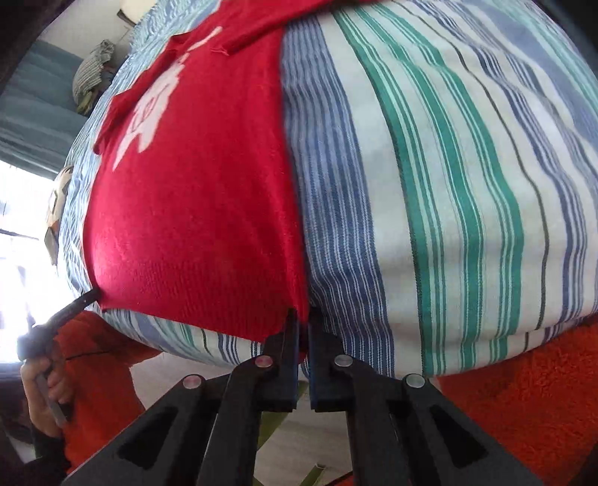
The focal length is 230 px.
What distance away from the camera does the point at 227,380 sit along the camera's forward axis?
0.070 m

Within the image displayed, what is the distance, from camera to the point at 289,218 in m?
0.109

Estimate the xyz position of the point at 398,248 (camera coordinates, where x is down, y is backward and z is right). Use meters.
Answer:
(-0.004, -0.090, 0.041)

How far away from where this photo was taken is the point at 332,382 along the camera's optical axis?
0.227ft

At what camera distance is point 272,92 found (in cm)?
11.4

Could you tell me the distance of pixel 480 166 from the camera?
3.03 inches

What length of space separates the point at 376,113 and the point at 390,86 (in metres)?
0.025

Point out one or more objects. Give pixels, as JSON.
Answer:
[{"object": "orange fleece sleeve", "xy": [97, 374]}]

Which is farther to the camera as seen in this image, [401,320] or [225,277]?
[225,277]

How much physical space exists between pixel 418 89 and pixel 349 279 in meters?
0.110

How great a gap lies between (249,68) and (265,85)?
0.038m

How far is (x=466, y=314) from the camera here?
8.5cm

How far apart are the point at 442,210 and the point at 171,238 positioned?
0.156 metres

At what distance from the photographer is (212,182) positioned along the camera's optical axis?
0.125m

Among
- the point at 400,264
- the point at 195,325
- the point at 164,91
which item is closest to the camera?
the point at 400,264

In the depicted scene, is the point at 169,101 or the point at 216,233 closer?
the point at 216,233

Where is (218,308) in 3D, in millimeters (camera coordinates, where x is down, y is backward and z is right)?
(30, -131, -50)

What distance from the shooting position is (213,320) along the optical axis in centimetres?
13.4
